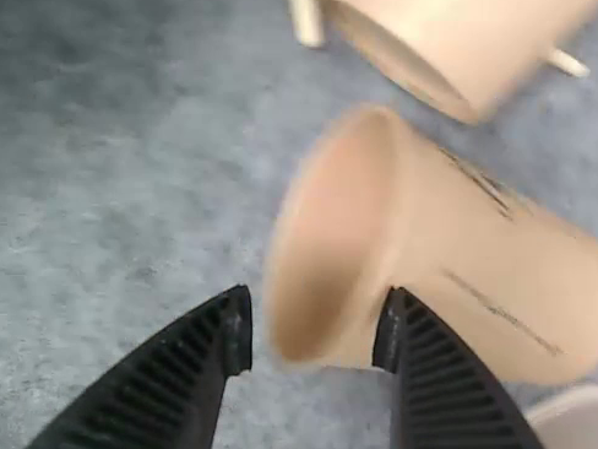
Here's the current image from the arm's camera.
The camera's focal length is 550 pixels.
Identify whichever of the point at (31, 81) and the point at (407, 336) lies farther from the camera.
the point at (31, 81)
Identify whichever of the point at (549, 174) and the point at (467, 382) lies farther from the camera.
the point at (549, 174)
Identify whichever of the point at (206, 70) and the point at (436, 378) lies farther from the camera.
the point at (206, 70)
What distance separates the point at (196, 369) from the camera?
4.1 in
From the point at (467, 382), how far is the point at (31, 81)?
5.8 in
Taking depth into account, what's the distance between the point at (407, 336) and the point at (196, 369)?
1.7 in
